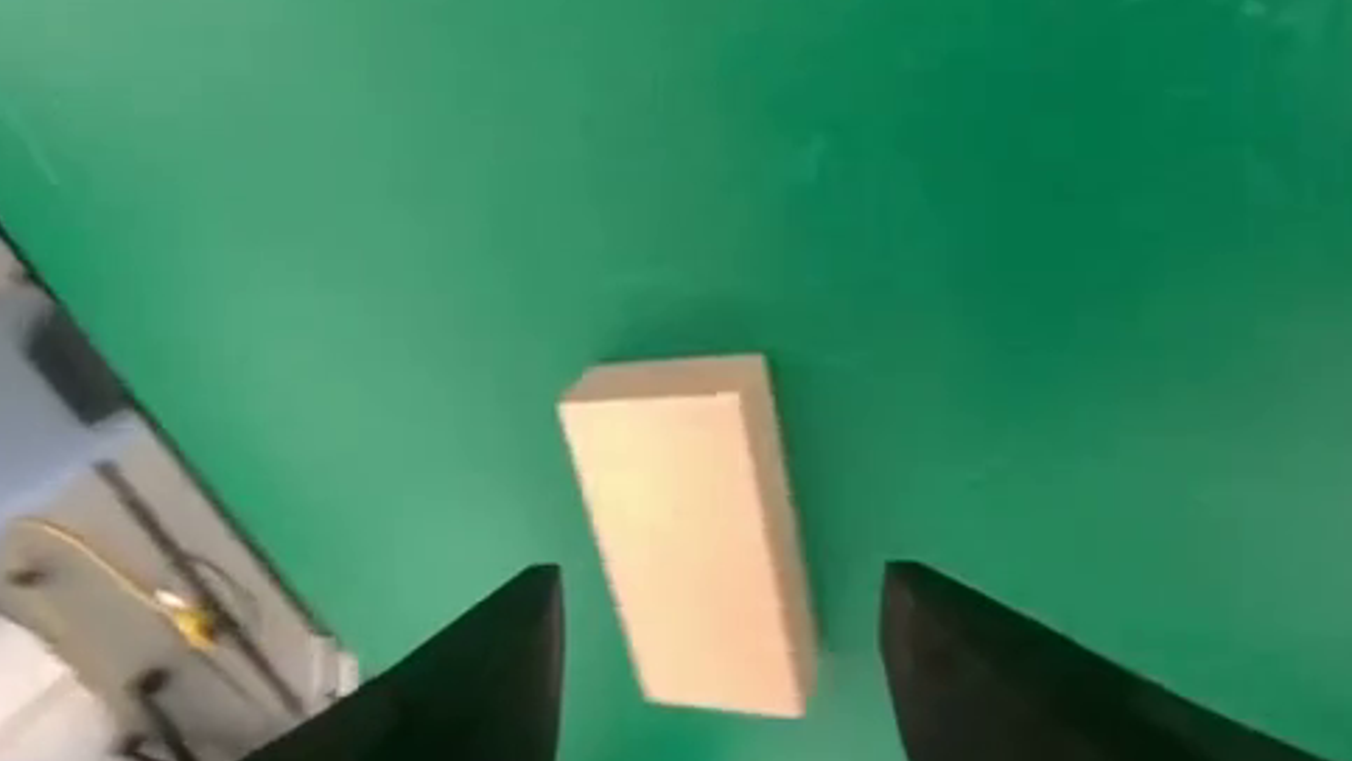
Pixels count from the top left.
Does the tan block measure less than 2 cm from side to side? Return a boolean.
false
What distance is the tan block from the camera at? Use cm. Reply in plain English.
Measured from the camera, the tan block is 14.8 cm away.
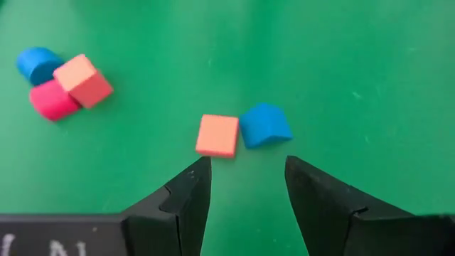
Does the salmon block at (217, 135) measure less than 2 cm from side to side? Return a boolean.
false
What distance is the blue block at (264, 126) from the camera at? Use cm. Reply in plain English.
Measured from the camera, the blue block at (264, 126) is 17.8 cm away.
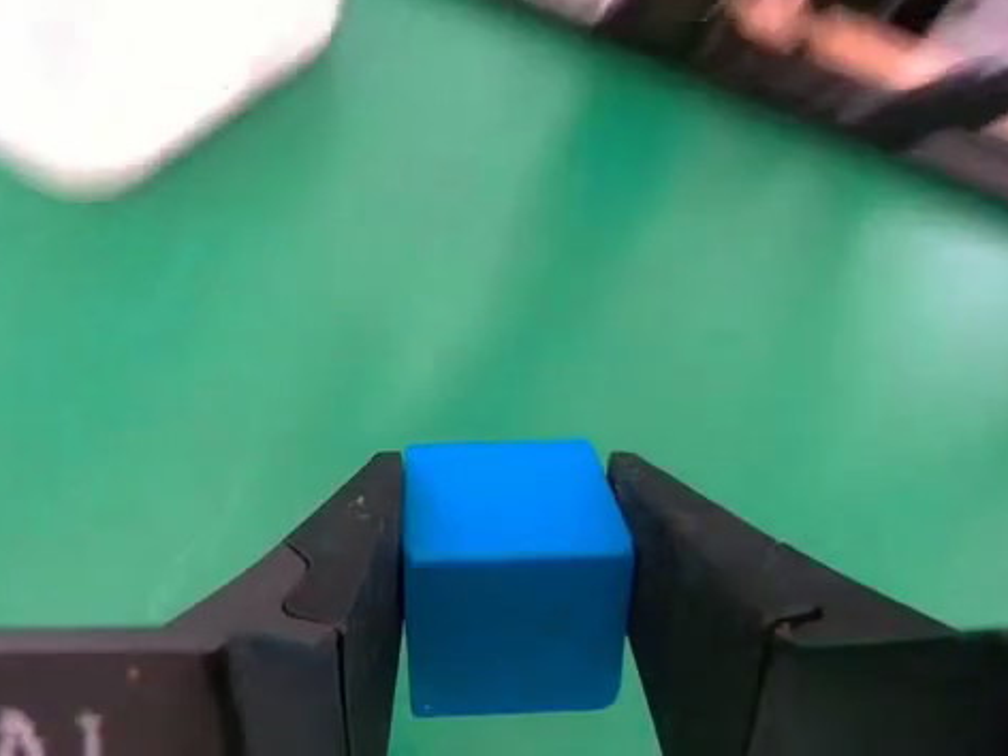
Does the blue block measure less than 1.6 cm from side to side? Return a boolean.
false
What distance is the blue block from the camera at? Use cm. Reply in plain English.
Measured from the camera, the blue block is 8.6 cm away.
